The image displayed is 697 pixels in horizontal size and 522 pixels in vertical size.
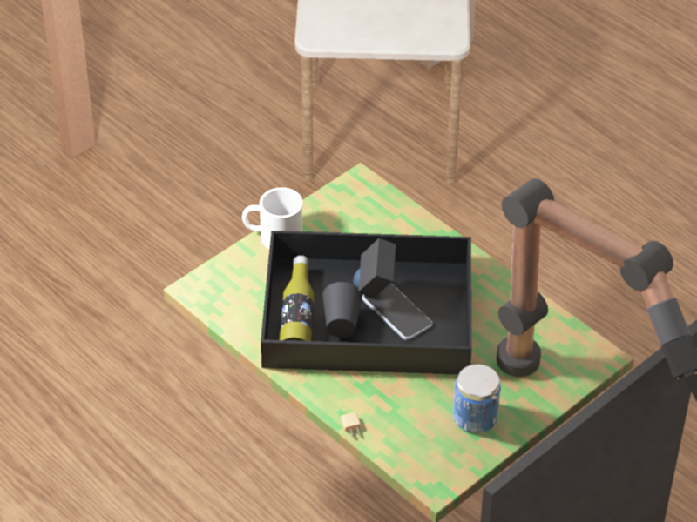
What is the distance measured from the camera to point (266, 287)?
12.328 feet

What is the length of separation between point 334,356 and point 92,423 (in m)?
1.09

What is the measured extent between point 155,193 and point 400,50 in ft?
2.58

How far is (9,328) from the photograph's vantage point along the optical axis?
4.79 m

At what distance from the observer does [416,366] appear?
12.112 ft

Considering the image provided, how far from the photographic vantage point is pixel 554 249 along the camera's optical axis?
4992mm

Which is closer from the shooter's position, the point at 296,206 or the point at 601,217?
the point at 296,206

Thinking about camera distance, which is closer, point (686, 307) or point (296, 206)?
point (296, 206)

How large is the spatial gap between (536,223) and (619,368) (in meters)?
0.44

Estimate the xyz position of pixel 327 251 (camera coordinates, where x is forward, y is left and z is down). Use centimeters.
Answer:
(389.6, 4.3, -1.8)

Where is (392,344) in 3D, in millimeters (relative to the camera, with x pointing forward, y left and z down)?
(3657, -83, 157)

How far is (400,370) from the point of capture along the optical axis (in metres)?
3.70

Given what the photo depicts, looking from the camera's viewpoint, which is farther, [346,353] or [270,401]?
[270,401]

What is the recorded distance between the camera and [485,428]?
359.3 cm

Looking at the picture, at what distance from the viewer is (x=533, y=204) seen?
340.4 cm

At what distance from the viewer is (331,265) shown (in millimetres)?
3900

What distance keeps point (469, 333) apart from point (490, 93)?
185.1 cm

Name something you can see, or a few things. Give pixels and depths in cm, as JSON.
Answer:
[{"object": "plug", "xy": [351, 423], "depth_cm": 359.9}, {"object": "phone", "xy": [399, 312], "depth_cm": 380.0}]
